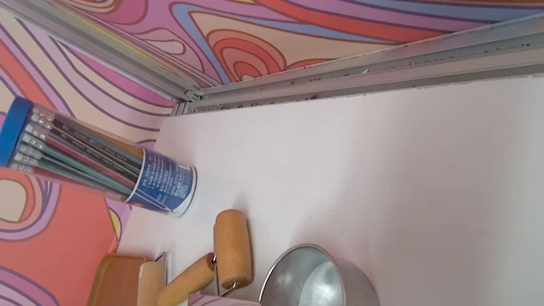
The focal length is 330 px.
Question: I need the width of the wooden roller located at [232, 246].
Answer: I'd say 3 centimeters.

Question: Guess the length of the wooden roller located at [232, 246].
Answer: About 7 centimeters, I think.

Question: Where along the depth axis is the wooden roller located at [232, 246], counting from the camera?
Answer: Roughly 29 centimeters.

